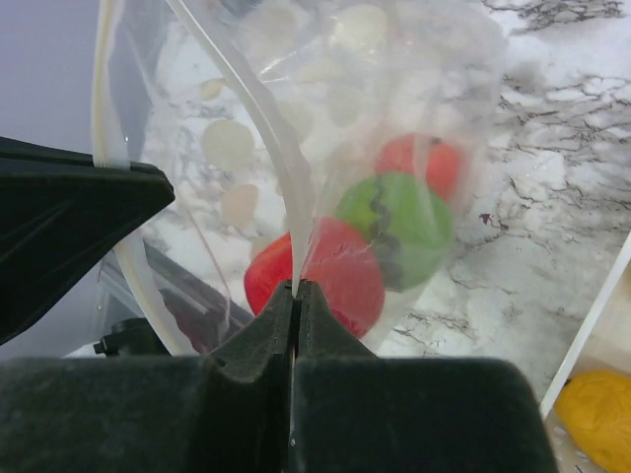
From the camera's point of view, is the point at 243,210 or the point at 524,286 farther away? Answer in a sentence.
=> Comparing the point at 243,210 and the point at 524,286, the more distant object is the point at 243,210.
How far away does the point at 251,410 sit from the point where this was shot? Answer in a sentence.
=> In camera coordinates, the point at 251,410 has a depth of 4.8 cm.
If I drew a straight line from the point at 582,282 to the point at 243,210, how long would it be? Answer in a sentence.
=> A string stretched from the point at 582,282 to the point at 243,210 would measure 35.7 cm.
